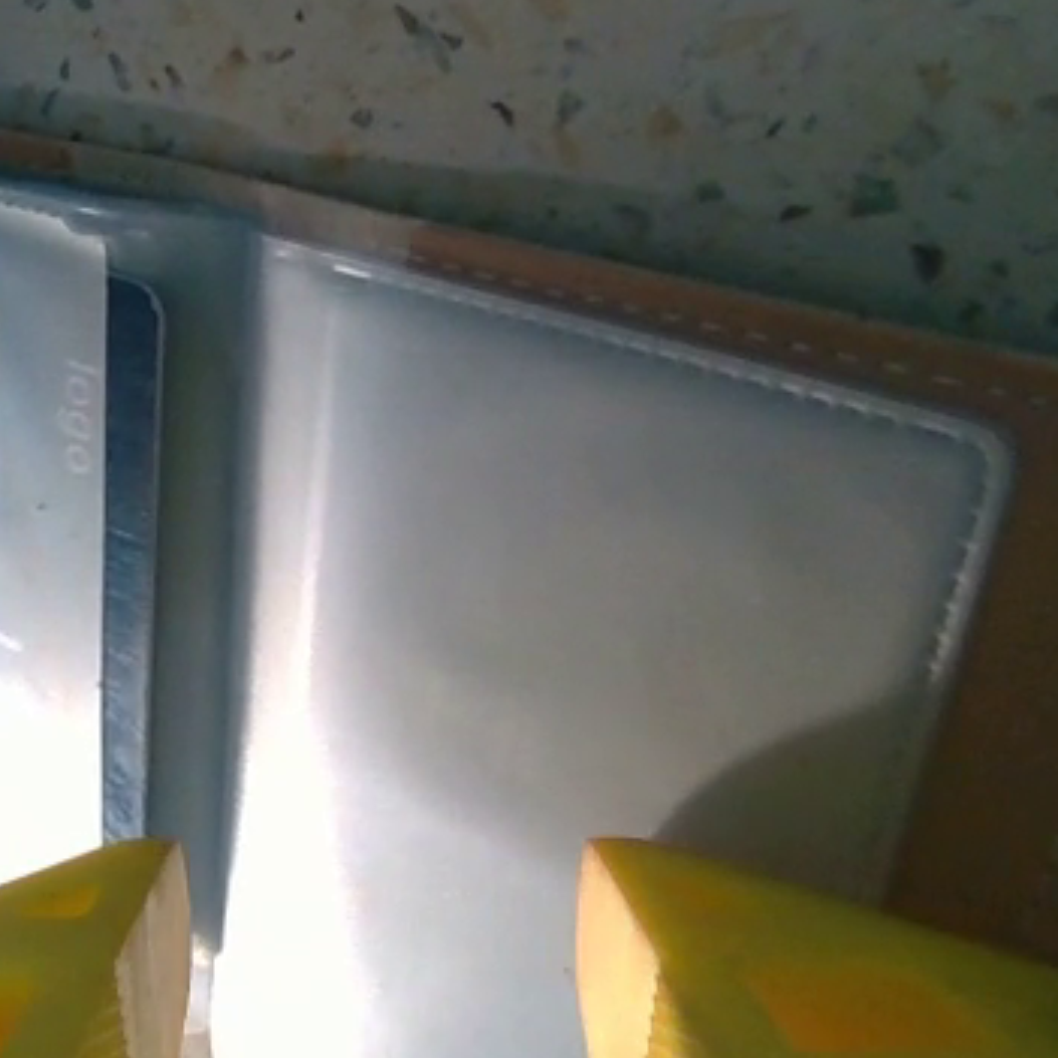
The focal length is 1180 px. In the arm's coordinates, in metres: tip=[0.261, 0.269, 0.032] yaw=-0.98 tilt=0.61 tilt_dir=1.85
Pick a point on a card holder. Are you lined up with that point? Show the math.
Card holder: at (556, 553)
Spot straight below the gripper: (455, 828)
Error right in the image ≈ 0.009 m
Error up in the image ≈ 0.026 m
Image right, in the arm's axes = (cos(yaw), sin(yaw)) = (cos(-0.98), sin(-0.98)) = (0.557, -0.830)
Image up, in the arm's axes = (-sin(yaw), cos(yaw)) = (0.830, 0.557)
Move = error right · image right + error up · image up = 0.009 · (0.557, -0.830) + 0.026 · (0.830, 0.557) = (0.027, 0.007) m
Goal = tip + move = (0.261, 0.269) + (0.027, 0.007) = (0.288, 0.276) m
Distance to move = √(0.027² + 0.007²) = 0.028 m
Lined up (within 0.02 m)? 0.028 ≥ 0.02, so no
